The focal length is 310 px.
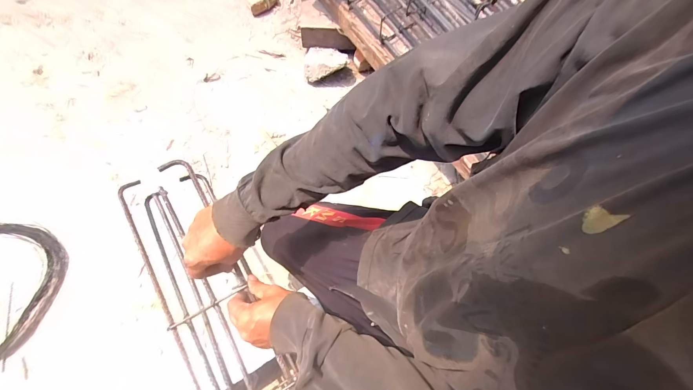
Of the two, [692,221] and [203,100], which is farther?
[203,100]

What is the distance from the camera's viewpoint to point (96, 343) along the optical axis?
721 mm

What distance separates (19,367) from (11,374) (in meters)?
0.02

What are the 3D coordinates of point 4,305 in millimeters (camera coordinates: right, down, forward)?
(-786, 253, 718)

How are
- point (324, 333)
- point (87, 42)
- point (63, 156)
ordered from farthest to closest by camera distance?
point (87, 42)
point (63, 156)
point (324, 333)

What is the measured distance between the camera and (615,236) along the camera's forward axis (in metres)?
0.15

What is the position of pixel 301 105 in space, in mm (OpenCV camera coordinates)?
(-134, -265, 926)

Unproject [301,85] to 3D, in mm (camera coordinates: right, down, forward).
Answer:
(-136, -329, 936)

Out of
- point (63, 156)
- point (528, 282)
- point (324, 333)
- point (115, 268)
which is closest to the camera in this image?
point (528, 282)

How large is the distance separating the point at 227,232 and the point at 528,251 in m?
0.33

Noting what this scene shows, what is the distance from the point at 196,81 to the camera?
0.93 meters

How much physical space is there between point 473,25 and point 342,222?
375 mm

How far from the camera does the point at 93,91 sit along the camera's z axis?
2.941 feet

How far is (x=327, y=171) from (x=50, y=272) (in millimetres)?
810

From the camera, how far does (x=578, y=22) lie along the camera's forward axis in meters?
0.19

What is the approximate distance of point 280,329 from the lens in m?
0.43

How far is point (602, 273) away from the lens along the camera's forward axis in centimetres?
15.5

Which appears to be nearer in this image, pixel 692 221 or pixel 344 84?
pixel 692 221

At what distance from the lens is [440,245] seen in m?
0.35

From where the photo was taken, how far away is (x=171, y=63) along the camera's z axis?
0.94 m

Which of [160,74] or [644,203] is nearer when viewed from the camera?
[644,203]

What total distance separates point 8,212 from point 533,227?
112.4cm

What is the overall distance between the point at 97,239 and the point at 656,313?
1.00 meters
